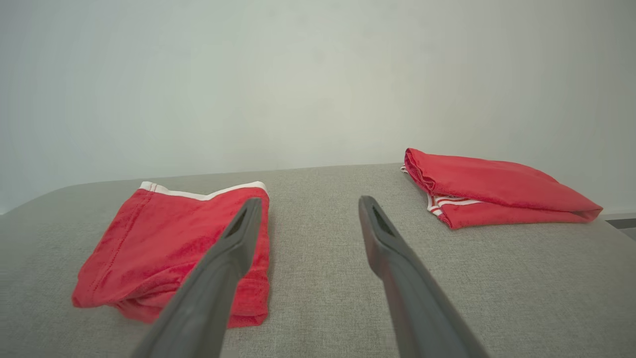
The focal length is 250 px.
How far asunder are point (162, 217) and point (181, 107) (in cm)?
47.5

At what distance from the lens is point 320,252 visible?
265mm

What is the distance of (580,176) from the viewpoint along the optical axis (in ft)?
2.149

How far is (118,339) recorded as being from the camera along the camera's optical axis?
0.202m

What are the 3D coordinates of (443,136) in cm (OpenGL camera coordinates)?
(33.2, 10.6, -63.0)

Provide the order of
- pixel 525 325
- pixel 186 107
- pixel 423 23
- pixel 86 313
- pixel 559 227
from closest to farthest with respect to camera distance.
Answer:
pixel 525 325 → pixel 86 313 → pixel 559 227 → pixel 423 23 → pixel 186 107

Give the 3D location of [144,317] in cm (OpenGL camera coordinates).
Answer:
(-14.3, -11.7, -19.9)

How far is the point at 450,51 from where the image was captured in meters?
0.546

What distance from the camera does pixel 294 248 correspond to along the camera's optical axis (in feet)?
0.895

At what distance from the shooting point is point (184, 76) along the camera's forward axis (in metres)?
0.596

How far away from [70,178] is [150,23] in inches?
22.67

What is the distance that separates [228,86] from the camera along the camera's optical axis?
60.2 centimetres

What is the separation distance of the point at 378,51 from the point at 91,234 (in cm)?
62.4

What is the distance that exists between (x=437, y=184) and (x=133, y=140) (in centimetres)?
77.2

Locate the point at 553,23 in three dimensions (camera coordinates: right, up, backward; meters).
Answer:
(0.526, 0.340, -0.507)

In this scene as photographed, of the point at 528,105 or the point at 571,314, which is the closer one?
the point at 571,314

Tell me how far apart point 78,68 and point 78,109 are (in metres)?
0.115

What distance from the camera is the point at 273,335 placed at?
7.74 inches

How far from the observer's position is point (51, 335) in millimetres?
208

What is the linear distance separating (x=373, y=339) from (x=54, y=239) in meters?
0.439

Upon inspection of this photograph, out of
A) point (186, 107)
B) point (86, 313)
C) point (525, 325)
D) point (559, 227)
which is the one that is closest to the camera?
point (525, 325)

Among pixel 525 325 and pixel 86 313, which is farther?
pixel 86 313

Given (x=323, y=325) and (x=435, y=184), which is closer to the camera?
(x=323, y=325)
